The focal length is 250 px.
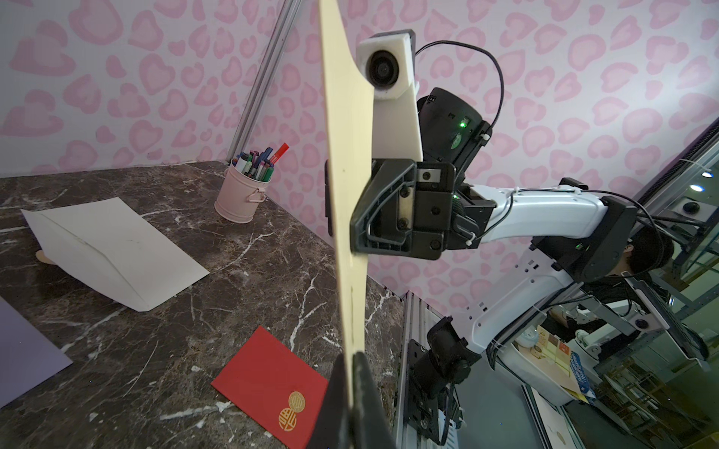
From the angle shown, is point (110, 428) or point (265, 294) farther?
point (265, 294)

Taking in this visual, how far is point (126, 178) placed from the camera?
512 mm

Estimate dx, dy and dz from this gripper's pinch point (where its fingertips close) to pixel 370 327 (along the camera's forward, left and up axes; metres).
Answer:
(0.493, -0.044, -0.176)

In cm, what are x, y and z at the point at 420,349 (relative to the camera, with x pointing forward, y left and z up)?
(61.2, -16.7, -28.6)

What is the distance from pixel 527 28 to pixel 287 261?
775 mm

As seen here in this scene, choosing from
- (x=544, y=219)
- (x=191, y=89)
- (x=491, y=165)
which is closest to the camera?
(x=544, y=219)

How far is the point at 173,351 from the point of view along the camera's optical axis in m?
0.331

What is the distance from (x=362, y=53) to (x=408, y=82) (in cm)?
3.3

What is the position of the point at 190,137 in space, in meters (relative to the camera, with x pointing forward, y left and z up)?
(0.663, 0.424, 0.212)

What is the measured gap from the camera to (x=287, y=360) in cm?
40.8

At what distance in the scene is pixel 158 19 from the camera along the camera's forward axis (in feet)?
1.495

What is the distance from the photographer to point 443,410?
505mm

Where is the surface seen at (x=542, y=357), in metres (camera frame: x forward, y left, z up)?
(0.785, -0.596, -0.393)

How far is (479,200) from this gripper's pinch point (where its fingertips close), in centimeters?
27.6

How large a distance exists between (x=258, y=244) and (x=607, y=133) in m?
0.879

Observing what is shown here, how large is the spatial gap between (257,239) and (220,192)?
13.0 centimetres

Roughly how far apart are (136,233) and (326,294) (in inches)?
14.66

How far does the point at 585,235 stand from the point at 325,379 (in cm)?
45.8

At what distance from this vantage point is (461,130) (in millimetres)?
237

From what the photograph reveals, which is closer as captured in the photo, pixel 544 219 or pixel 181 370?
pixel 181 370

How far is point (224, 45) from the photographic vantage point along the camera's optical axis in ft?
1.959

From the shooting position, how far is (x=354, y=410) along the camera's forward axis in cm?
6.6

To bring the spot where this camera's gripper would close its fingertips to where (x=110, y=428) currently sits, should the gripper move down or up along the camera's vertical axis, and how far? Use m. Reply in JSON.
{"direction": "down", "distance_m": 0.141}

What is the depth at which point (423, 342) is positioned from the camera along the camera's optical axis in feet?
2.159

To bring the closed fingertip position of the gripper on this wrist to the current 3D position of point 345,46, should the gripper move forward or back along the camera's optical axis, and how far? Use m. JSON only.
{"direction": "back", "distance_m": 0.019}

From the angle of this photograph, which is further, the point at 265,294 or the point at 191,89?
the point at 191,89

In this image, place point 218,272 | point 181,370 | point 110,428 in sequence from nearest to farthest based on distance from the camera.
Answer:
point 110,428, point 181,370, point 218,272
